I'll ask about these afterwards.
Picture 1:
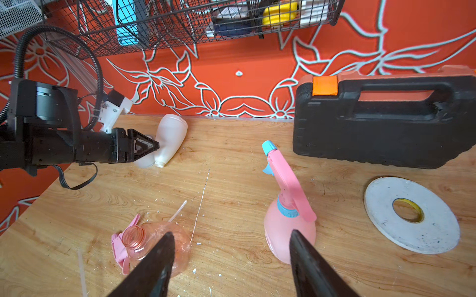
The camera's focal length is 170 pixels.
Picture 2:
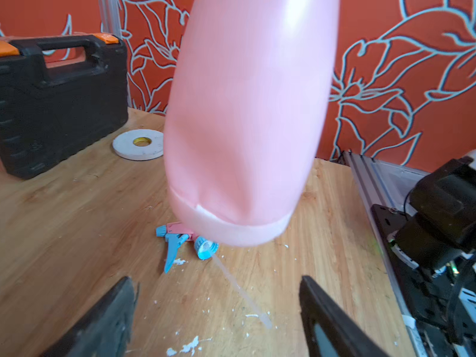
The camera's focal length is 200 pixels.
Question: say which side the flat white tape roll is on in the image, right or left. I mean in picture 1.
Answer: Right

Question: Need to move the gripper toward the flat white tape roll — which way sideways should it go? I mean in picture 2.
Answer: Left

